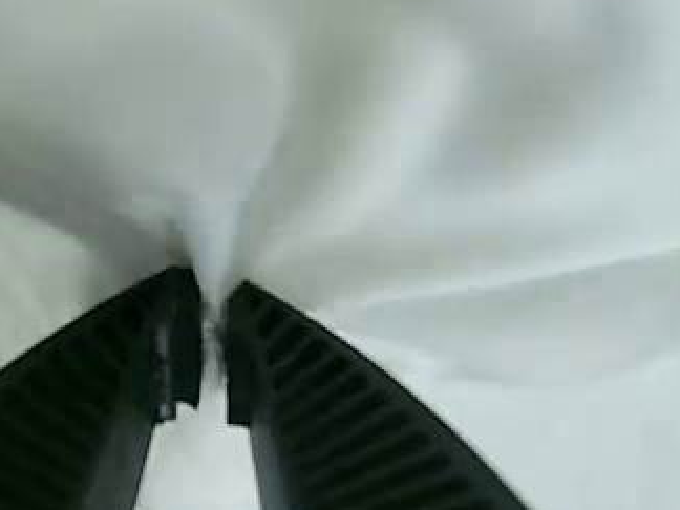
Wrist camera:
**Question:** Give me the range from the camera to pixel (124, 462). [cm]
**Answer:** 10.7 centimeters

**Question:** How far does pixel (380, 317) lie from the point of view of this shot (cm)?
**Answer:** 14.0 centimeters

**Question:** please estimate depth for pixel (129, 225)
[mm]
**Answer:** 133 millimeters

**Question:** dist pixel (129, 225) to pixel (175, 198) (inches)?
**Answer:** 0.3 inches

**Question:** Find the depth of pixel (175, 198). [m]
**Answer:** 0.131 meters

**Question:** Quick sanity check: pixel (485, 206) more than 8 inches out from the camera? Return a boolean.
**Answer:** false

